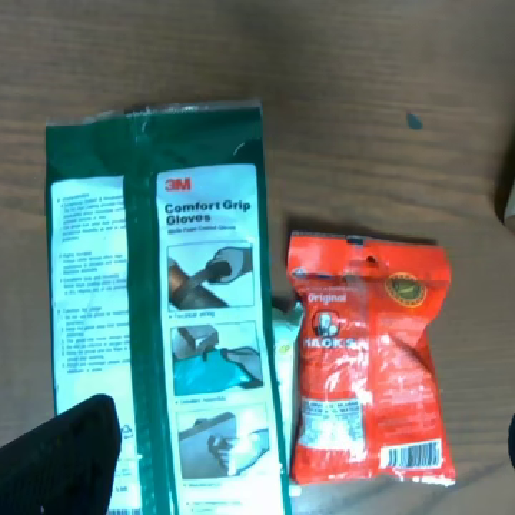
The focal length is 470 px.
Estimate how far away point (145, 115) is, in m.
0.293
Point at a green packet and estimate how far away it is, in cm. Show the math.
Location: (155, 170)
Endpoints: (52, 326), (269, 306)
Size in the image = sqrt((269 - 52)^2 + (326 - 306)^2) = 218 px
Real size ≈ 13.1 cm
Depth = focal length * real size / size in the image = 470 * 13.1 / 218 = 28.2 cm
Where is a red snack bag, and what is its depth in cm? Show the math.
Location: (371, 283)
Endpoints: (368, 239), (373, 475)
Size in the image = sqrt((373 - 368)^2 + (475 - 239)^2) = 236 px
Real size ≈ 15.3 cm
Depth = focal length * real size / size in the image = 470 * 15.3 / 236 = 30.5 cm
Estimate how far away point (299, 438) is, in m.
0.291
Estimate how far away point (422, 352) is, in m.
0.313
